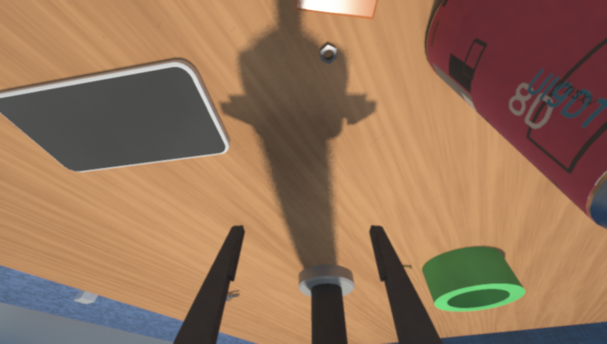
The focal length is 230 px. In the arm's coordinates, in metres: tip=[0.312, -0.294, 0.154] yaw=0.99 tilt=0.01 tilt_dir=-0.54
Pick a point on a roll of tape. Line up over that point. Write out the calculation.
Roll of tape: pixel (471, 276)
Spot straight below the gripper: (306, 134)
Gap right in the picture: about 0.207 m
Gap up in the picture: about -0.188 m
Picture right, in the arm's axes = (cos(yaw), sin(yaw)) = (cos(0.99), sin(0.99)) = (0.549, 0.836)
Picture up, in the arm's axes = (-sin(yaw), cos(yaw)) = (-0.836, 0.549)
Move = gap right * picture right + gap up * picture up = 0.207 * (0.549, 0.836) + (-0.188) * (-0.836, 0.549) = (0.271, 0.070) m
Goal = tip + move = (0.312, -0.294) + (0.271, 0.070) = (0.583, -0.224) m
Length of the move = sqrt(0.271^2 + 0.070^2) = 0.280 m
Already lined up (within 0.02 m)? 0.280 >= 0.02, so no
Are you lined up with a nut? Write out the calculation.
Nut: pixel (328, 59)
Spot straight below the gripper: (306, 134)
Gap right in the picture: about 0.014 m
Gap up in the picture: about 0.058 m
Picture right, in the arm's axes = (cos(yaw), sin(yaw)) = (cos(0.99), sin(0.99)) = (0.549, 0.836)
Picture up, in the arm's axes = (-sin(yaw), cos(yaw)) = (-0.836, 0.549)
Move = gap right * picture right + gap up * picture up = 0.014 * (0.549, 0.836) + 0.058 * (-0.836, 0.549) = (-0.041, 0.044) m
Goal = tip + move = (0.312, -0.294) + (-0.041, 0.044) = (0.271, -0.250) m
Length of the move = sqrt((-0.041)^2 + 0.044^2) = 0.060 m
Lined up (within 0.02 m)? 0.060 >= 0.02, so no
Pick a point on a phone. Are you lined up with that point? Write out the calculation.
Phone: pixel (120, 117)
Spot straight below the gripper: (306, 134)
Gap right in the picture: about -0.136 m
Gap up in the picture: about 0.021 m
Picture right, in the arm's axes = (cos(yaw), sin(yaw)) = (cos(0.99), sin(0.99)) = (0.549, 0.836)
Picture up, in the arm's axes = (-sin(yaw), cos(yaw)) = (-0.836, 0.549)
Move = gap right * picture right + gap up * picture up = -0.136 * (0.549, 0.836) + 0.021 * (-0.836, 0.549) = (-0.092, -0.102) m
Goal = tip + move = (0.312, -0.294) + (-0.092, -0.102) = (0.220, -0.396) m
Length of the move = sqrt((-0.092)^2 + (-0.102)^2) = 0.137 m
Lined up (within 0.02 m)? 0.137 >= 0.02, so no
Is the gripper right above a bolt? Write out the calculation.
Bolt: pixel (232, 295)
Spot straight below the gripper: (306, 134)
Gap right in the picture: about -0.137 m
Gap up in the picture: about -0.349 m
Picture right, in the arm's axes = (cos(yaw), sin(yaw)) = (cos(0.99), sin(0.99)) = (0.549, 0.836)
Picture up, in the arm's axes = (-sin(yaw), cos(yaw)) = (-0.836, 0.549)
Move = gap right * picture right + gap up * picture up = -0.137 * (0.549, 0.836) + (-0.349) * (-0.836, 0.549) = (0.217, -0.306) m
Goal = tip + move = (0.312, -0.294) + (0.217, -0.306) = (0.529, -0.600) m
Length of the move = sqrt(0.217^2 + (-0.306)^2) = 0.375 m
Lined up (within 0.02 m)? 0.375 >= 0.02, so no
